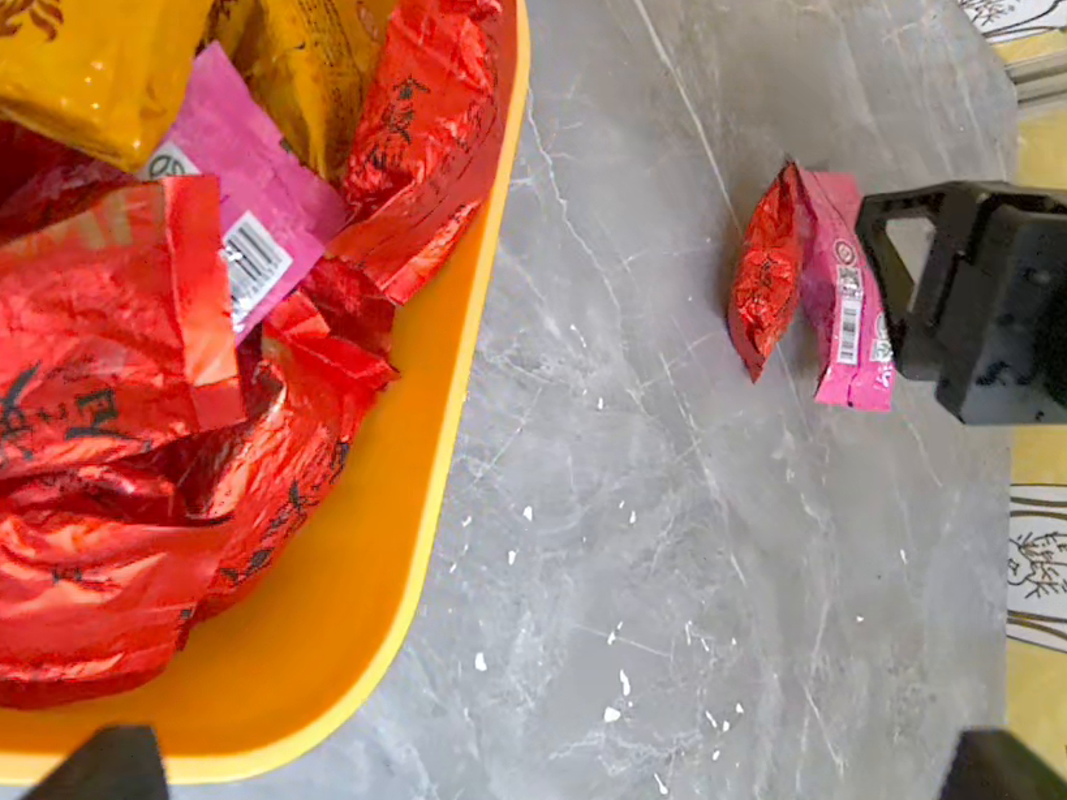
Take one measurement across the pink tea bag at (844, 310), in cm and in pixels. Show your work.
Actual size ≈ 13.4 cm
Opposite edges: (826, 172), (858, 409)
Apparent size = √((858 - 826)² + (409 - 172)²) = 239 px
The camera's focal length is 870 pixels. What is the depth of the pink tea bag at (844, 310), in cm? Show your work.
Distance = focal length × actual size / apparent size = 870 × 13.4 / 239 = 48.8 cm
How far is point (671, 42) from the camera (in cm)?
45.5
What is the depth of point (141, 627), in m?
0.202
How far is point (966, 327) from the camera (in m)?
0.276
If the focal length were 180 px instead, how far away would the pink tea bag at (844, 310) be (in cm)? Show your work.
Distance = focal length × actual size / apparent size = 180 × 13.4 / 239 = 10.1 cm
